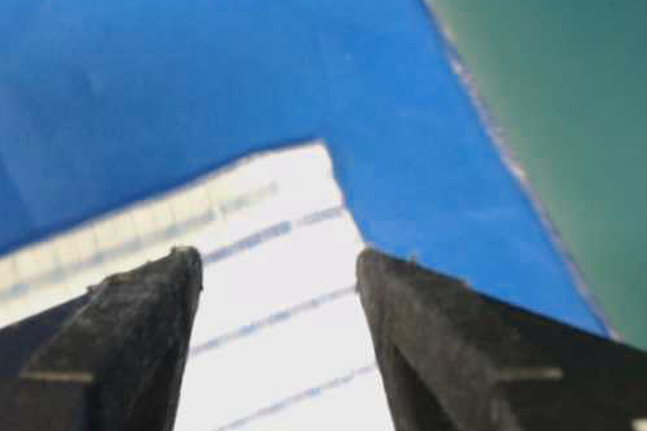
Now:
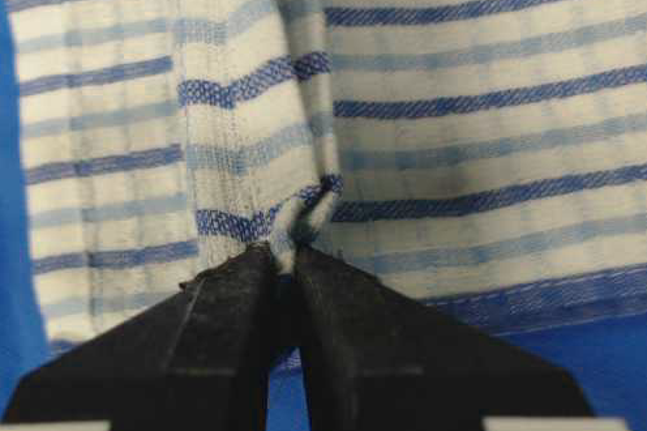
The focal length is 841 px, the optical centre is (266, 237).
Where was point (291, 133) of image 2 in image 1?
out of view
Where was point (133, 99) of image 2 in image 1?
out of view
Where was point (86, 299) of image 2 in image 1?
out of view
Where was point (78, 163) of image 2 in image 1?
out of view
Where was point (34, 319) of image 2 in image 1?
out of view
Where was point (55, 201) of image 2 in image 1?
out of view
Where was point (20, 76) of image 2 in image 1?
out of view
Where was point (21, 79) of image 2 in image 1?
out of view
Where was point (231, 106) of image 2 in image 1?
out of view
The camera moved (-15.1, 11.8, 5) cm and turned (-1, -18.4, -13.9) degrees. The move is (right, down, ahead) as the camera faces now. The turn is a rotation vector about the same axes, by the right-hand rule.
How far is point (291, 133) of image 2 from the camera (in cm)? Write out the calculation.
Match in image 1: out of view, so can't triangulate
Depth by eye ≈ 17.5 cm
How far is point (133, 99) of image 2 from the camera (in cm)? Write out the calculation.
Match in image 1: out of view, so can't triangulate
Depth by eye ≈ 24.7 cm
